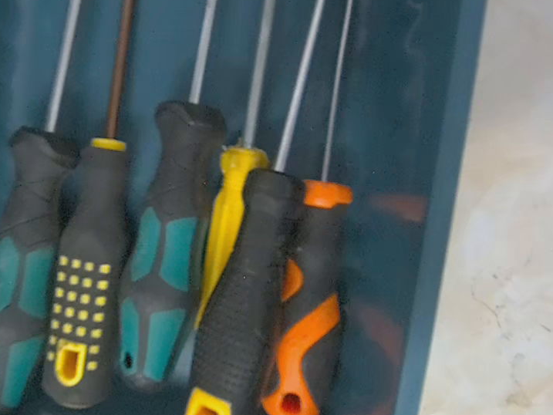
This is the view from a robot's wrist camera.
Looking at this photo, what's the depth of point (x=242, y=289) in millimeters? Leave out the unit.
175
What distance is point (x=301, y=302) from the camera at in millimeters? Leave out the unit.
189
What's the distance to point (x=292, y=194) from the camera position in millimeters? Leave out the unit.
180
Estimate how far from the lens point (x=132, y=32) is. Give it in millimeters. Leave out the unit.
194
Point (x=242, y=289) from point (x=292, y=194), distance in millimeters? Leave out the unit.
34
